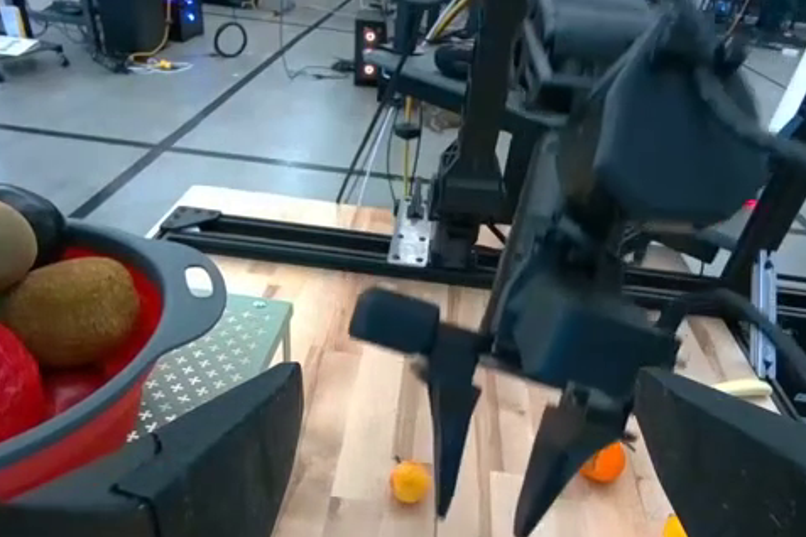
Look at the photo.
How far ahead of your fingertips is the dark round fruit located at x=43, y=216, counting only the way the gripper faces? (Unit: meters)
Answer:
0.199
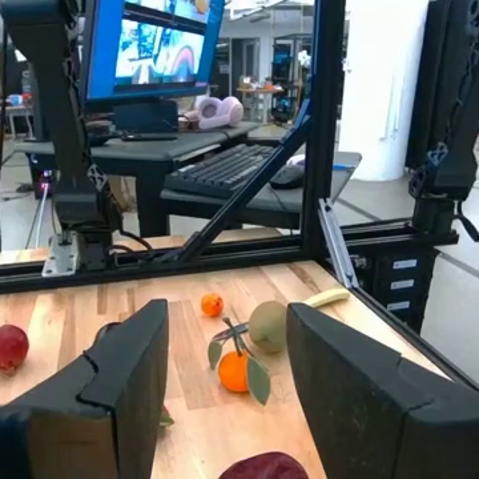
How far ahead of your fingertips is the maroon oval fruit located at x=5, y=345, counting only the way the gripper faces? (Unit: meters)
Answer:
0.306
